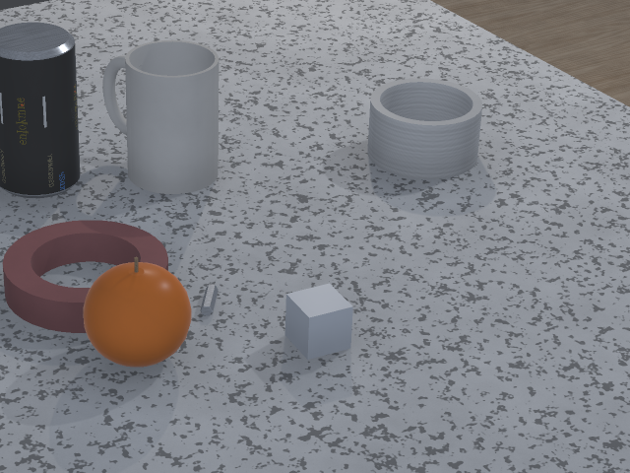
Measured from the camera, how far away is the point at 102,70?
4.868 feet

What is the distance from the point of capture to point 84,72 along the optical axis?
147.8 cm

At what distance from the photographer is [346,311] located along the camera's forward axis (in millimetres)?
1084

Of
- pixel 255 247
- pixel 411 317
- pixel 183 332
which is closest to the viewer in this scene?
pixel 183 332

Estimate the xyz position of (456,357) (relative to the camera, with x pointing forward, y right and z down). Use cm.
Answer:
(109.6, 9.4, 8.0)

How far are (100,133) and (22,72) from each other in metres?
0.17

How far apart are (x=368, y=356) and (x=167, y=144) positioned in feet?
0.89

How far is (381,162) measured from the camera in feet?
4.37

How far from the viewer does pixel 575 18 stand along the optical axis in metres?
3.35

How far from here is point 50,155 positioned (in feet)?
4.10

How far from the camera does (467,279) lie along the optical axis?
1.19 metres

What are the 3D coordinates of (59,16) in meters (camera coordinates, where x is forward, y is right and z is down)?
(1.592, -0.248, -0.213)

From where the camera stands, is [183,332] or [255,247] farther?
[255,247]

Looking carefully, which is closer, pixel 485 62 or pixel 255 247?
pixel 255 247

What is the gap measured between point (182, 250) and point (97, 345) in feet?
0.56

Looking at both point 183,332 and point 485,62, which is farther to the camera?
point 485,62

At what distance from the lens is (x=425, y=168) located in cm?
131.5

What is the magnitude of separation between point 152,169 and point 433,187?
0.734 feet

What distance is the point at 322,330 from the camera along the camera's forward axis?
3.547ft

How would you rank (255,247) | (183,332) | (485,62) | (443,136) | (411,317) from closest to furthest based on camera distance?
(183,332), (411,317), (255,247), (443,136), (485,62)

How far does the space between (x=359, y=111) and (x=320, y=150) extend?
0.09 m

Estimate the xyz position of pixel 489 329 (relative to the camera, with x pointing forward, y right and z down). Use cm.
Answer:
(112.7, 12.0, 6.4)

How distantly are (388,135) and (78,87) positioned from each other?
1.000 feet
